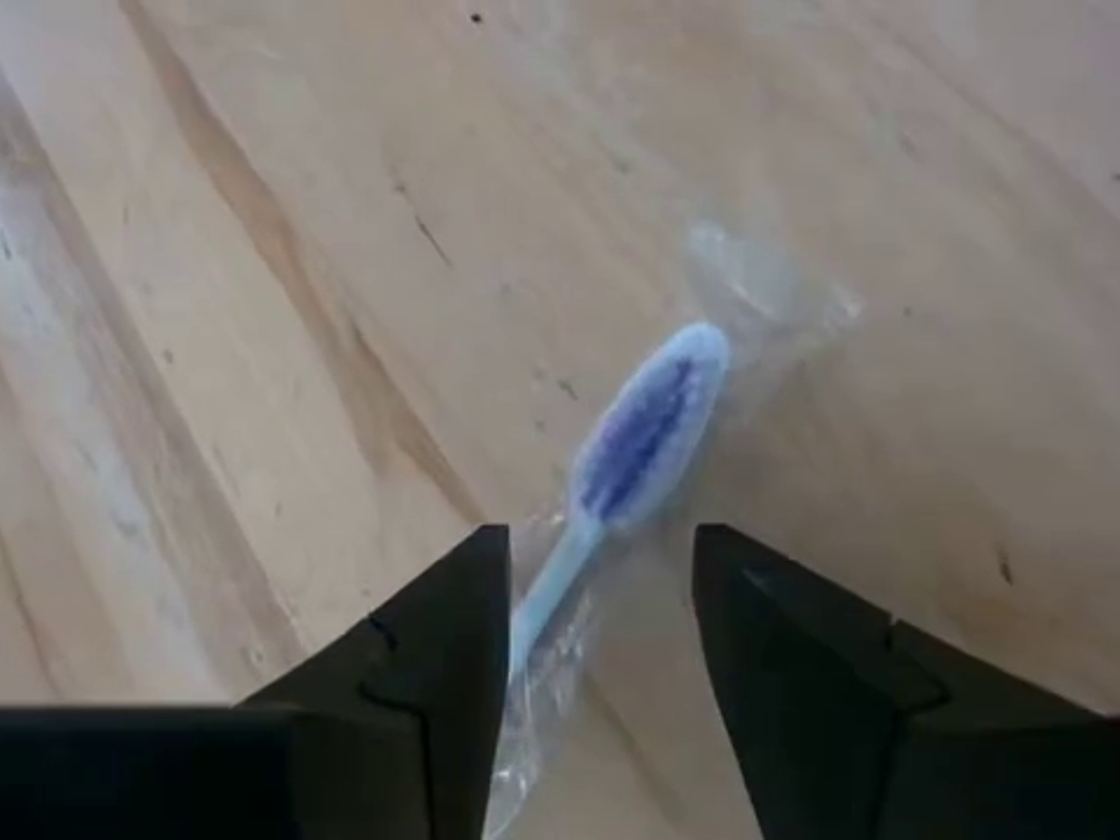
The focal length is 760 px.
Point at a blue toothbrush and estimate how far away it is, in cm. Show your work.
Pixel: (638, 451)
Opposite edges: (573, 477), (641, 522)
Size in the image = √((641 - 573)² + (522 - 477)²) = 82 px
Real size ≈ 1.3 cm
Depth = focal length · real size / size in the image = 760 · 1.3 / 82 = 12.0 cm
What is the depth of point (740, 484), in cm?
10.6
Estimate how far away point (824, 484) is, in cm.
10.1
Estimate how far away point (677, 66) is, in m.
0.11
